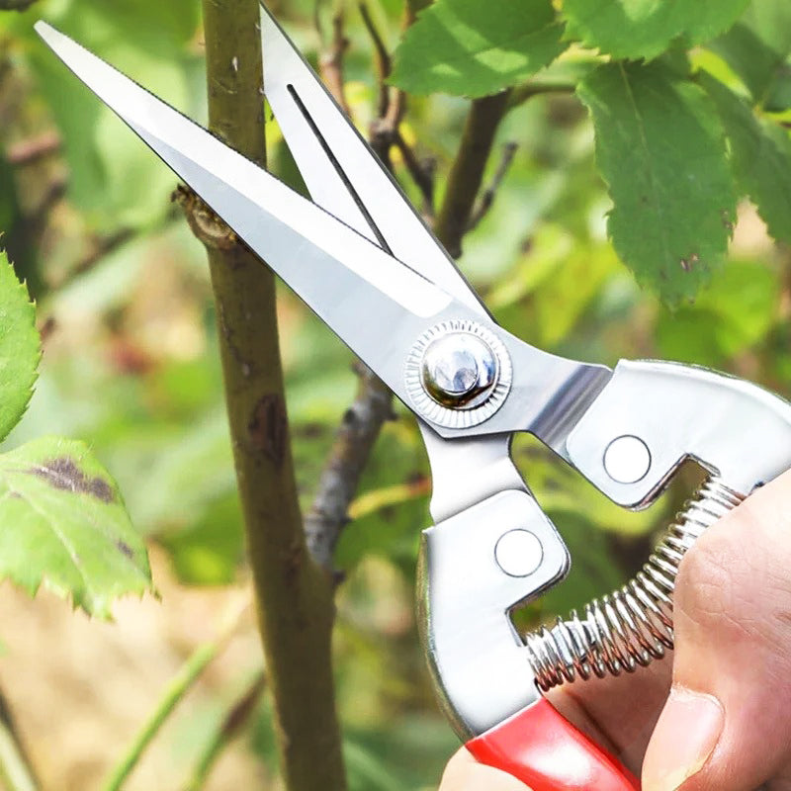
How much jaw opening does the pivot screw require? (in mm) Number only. 13
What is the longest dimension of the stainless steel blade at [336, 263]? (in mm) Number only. 108
